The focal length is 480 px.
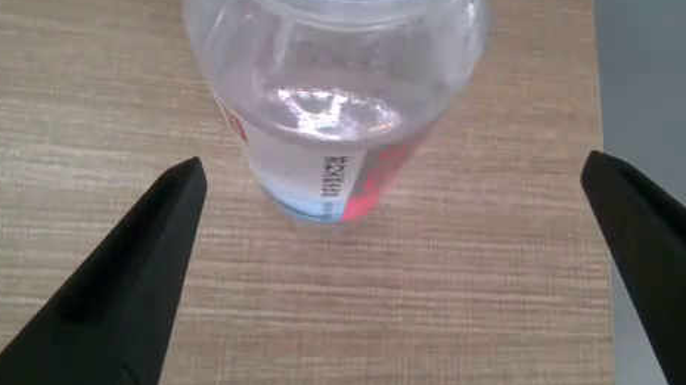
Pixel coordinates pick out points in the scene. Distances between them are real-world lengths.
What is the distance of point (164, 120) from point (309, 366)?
0.144 metres

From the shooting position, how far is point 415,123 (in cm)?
10.2

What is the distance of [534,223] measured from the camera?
0.839 ft

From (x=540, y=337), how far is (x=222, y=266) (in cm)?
16.6

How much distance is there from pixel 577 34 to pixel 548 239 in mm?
125

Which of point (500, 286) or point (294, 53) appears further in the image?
point (500, 286)

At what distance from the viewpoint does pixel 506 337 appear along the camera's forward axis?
0.242m

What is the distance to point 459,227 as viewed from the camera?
251 millimetres

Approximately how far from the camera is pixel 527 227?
255 mm

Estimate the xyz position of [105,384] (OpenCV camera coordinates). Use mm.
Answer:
(-35, 28, 70)

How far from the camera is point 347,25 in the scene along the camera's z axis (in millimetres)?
78

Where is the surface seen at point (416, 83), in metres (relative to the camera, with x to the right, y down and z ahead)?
(0.015, -0.021, 0.094)

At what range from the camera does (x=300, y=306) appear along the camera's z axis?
0.774ft

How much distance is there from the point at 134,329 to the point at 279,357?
15.9 centimetres

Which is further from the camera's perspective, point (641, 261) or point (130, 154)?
point (130, 154)

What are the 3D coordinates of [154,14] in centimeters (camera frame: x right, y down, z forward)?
(-10.2, -9.7, 26.3)

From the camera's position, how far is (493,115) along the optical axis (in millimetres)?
266

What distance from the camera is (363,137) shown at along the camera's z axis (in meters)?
0.100

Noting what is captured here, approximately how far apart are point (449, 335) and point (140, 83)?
0.205 m

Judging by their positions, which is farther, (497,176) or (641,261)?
(497,176)

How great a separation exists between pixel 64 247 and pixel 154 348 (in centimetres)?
17.5
